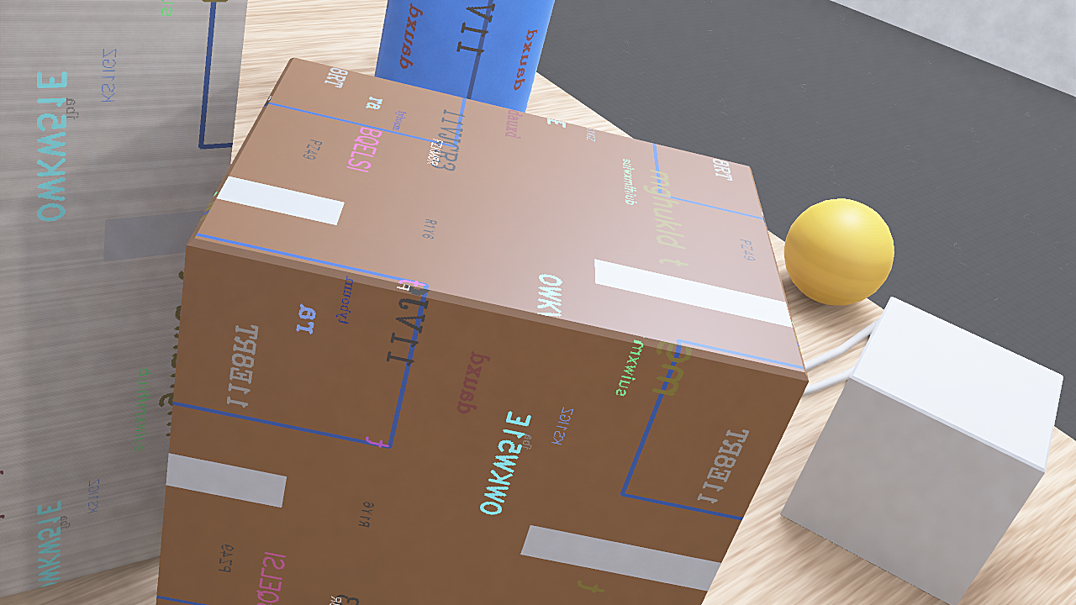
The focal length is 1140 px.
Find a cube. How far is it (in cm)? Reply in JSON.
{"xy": [928, 451], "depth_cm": 30.4}
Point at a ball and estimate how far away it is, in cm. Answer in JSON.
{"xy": [839, 252], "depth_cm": 41.7}
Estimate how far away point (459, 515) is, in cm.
17.6
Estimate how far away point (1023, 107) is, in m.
2.94
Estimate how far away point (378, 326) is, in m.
0.16
